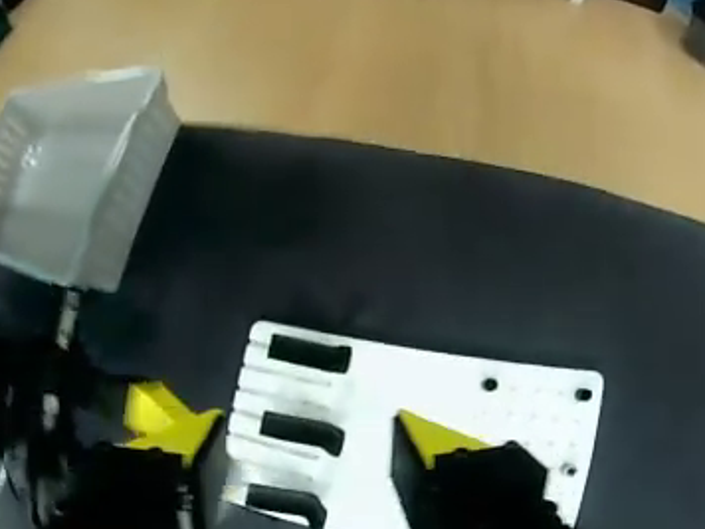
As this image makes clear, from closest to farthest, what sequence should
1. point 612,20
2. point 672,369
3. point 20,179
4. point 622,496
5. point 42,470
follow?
point 42,470 < point 622,496 < point 672,369 < point 20,179 < point 612,20

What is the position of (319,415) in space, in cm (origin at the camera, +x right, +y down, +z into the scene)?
(-2.5, 11.9, 31.6)

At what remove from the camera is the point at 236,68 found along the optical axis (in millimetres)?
1479

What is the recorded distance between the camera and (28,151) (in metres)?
0.49

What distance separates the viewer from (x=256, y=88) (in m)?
1.43

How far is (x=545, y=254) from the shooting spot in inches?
13.11

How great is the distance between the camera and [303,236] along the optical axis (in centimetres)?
37.4

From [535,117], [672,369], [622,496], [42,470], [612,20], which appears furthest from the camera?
[612,20]

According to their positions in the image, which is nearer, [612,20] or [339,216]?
[339,216]

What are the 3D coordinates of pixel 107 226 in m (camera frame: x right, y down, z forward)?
(-0.235, -0.037, 0.355)

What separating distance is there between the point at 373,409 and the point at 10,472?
256 mm

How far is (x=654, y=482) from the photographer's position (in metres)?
0.25

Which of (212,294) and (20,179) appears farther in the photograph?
(20,179)

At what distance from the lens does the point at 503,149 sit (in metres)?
1.19

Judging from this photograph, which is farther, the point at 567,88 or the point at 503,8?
the point at 503,8

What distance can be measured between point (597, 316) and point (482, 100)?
113.6cm

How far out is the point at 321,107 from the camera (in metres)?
1.34

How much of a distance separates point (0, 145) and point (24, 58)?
2637 millimetres

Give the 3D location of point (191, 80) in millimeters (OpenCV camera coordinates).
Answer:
(-648, -757, 1505)

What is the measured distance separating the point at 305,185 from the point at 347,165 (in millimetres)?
44

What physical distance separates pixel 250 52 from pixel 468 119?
2.958ft

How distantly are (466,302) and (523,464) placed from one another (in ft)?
0.84

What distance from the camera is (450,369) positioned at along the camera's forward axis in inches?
12.30
